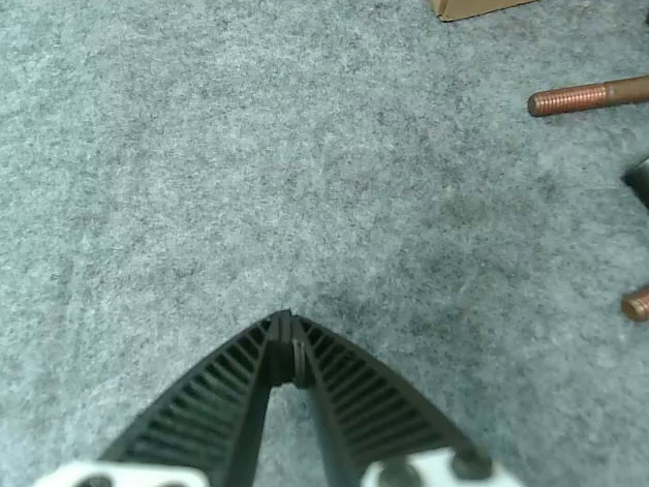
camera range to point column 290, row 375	12 cm
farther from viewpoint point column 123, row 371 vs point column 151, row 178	point column 151, row 178
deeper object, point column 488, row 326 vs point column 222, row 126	point column 222, row 126
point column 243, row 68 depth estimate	20 cm
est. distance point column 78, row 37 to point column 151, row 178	8 cm
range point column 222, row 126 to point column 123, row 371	10 cm
